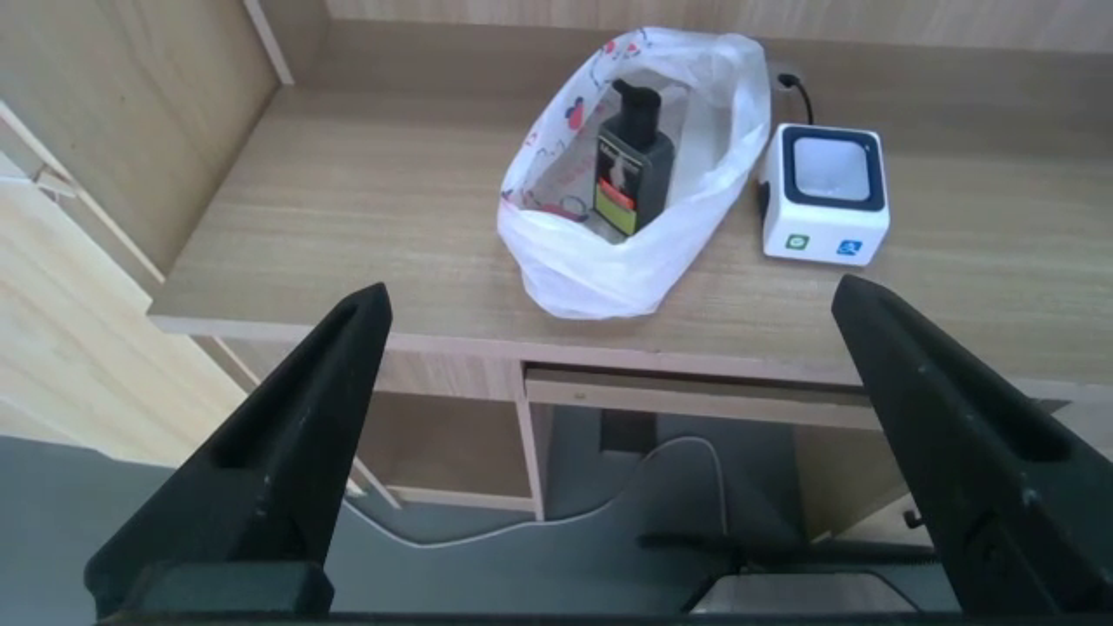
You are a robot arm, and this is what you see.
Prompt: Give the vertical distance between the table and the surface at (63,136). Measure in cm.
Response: 11.6

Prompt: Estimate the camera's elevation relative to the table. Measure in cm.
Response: 39.7

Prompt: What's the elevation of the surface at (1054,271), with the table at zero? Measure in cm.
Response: 0.0

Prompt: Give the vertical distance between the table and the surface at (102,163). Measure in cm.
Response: 8.3

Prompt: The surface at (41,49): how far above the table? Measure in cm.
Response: 16.5

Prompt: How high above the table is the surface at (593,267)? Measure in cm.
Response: 6.9

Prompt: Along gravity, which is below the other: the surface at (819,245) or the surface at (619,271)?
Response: surface at (819,245)

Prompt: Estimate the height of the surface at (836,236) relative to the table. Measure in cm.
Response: 3.5

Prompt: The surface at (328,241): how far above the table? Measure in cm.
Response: 0.0

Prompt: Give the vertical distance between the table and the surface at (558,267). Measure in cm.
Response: 6.0

